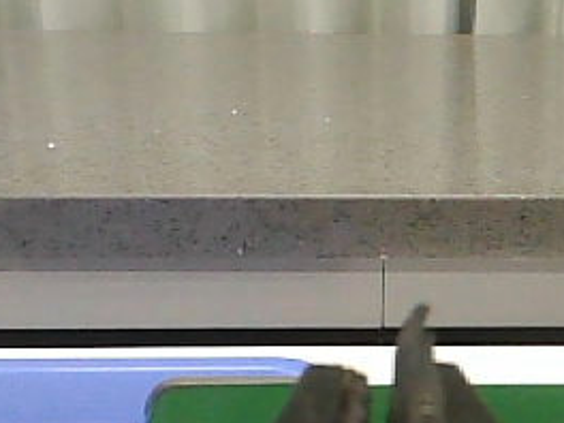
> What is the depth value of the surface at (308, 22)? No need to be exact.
It's 115 centimeters away.
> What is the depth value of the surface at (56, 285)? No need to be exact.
It's 64 centimeters away.
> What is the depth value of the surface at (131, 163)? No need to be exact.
It's 68 centimeters away.
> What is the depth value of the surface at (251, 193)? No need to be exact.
It's 61 centimeters away.
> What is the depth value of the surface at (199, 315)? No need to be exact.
It's 64 centimeters away.
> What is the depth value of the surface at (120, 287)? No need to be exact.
It's 64 centimeters away.
